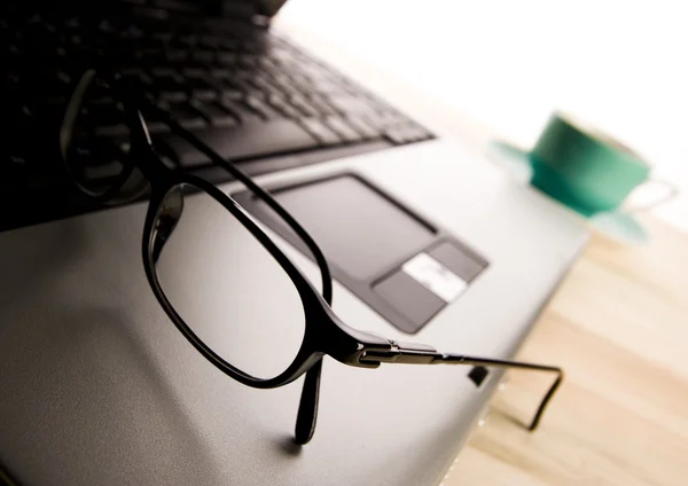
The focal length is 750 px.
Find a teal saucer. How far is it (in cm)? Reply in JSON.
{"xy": [599, 221], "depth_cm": 47.5}
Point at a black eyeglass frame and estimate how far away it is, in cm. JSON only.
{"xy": [312, 300], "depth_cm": 21.8}
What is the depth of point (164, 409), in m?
0.21
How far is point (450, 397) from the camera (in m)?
0.26
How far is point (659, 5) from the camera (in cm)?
56.3
